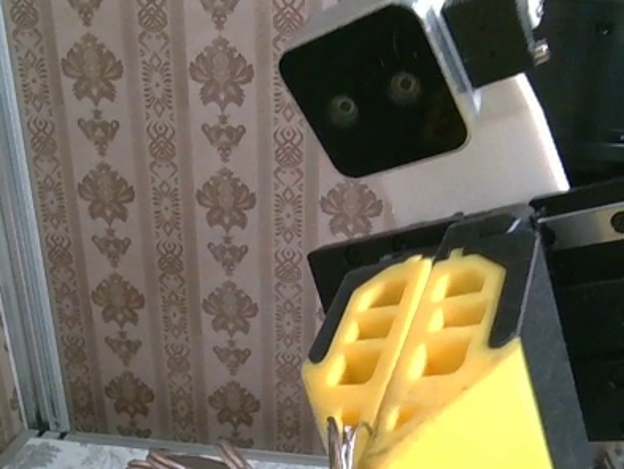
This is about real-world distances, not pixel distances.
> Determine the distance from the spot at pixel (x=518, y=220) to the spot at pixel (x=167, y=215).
That's roughly 608 mm.
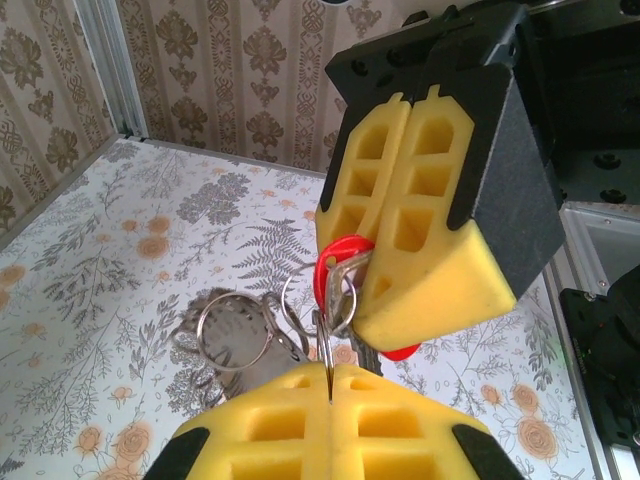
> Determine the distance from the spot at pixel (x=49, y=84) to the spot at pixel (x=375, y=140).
That's roughly 626 mm.
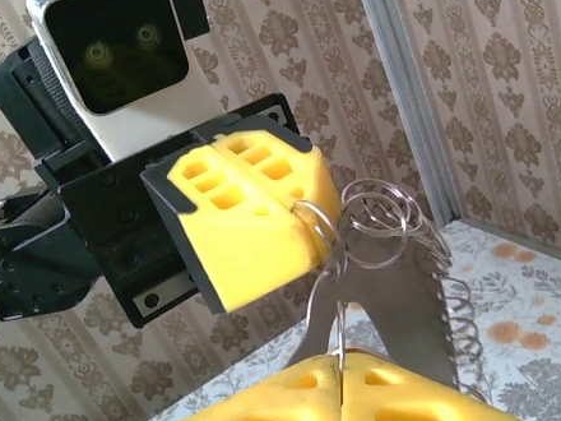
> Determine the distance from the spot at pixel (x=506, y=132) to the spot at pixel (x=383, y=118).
That's roughly 227 mm.
